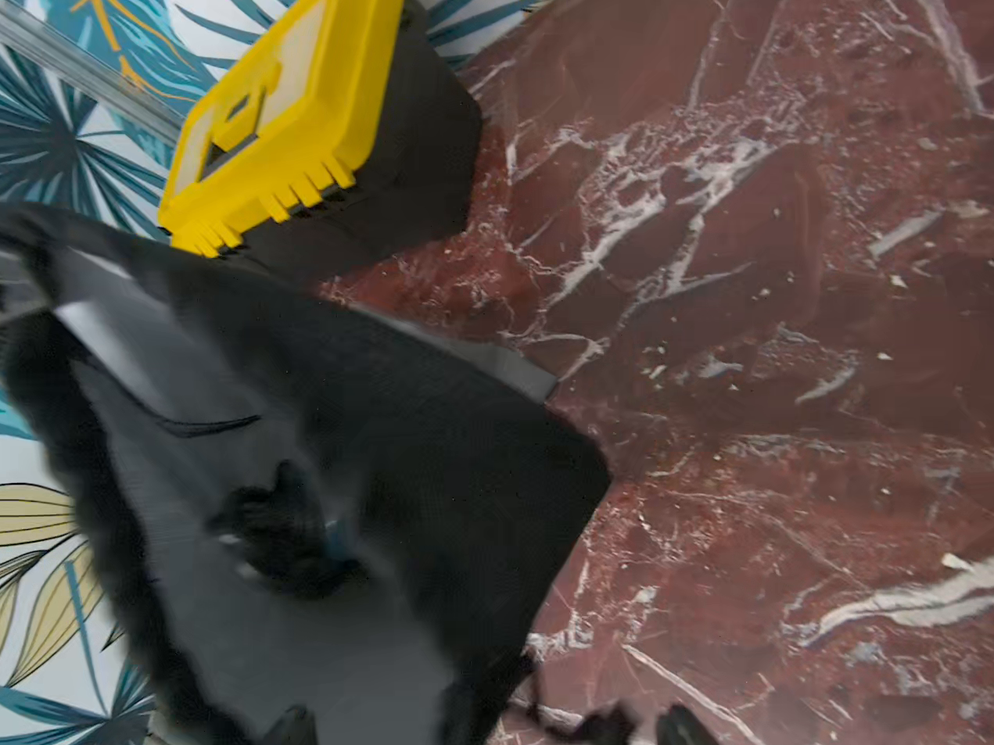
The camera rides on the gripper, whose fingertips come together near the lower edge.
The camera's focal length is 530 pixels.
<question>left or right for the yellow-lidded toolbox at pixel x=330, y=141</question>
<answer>left</answer>
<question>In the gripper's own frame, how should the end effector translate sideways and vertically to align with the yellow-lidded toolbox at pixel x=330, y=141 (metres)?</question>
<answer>0.122 left, 0.094 up</answer>
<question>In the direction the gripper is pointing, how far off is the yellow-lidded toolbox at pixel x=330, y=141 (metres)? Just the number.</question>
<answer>0.402</answer>
